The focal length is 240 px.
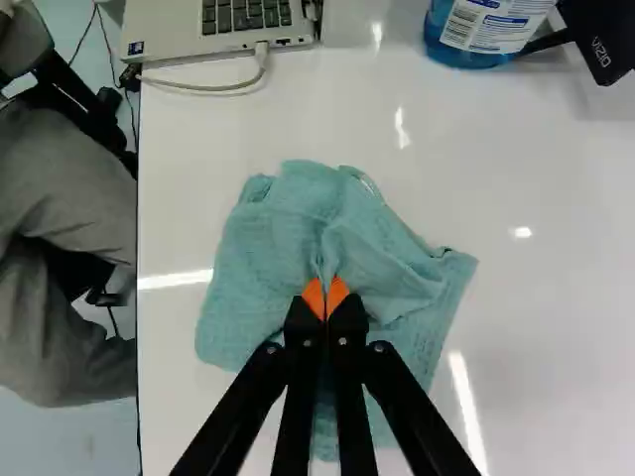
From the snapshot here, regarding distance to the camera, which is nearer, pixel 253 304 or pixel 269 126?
pixel 253 304

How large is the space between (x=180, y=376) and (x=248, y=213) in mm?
145

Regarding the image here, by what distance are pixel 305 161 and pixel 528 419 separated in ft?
0.943

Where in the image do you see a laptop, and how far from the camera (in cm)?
(165, 31), 25.8 cm

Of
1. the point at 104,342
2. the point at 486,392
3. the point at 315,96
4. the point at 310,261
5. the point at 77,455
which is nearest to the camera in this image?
the point at 310,261

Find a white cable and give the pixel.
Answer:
(212, 90)

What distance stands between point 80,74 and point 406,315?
1948 mm

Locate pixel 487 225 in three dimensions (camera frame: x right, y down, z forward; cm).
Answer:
(15.5, -2.0, 22.7)

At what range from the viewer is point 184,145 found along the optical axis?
0.240 meters

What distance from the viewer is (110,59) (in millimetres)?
1211

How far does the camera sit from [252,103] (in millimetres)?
253

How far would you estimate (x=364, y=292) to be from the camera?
0.177 m

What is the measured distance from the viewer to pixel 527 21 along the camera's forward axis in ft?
0.701

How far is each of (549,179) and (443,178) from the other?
0.364ft

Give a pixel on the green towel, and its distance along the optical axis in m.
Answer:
[267, 228], 0.183 m

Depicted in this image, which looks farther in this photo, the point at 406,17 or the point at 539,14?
the point at 406,17

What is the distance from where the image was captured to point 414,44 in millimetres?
275

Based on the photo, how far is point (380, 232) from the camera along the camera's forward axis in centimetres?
19.1

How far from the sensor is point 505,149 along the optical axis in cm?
24.5

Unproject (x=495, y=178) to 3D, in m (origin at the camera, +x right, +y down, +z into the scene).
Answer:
(0.171, -0.070, 0.238)
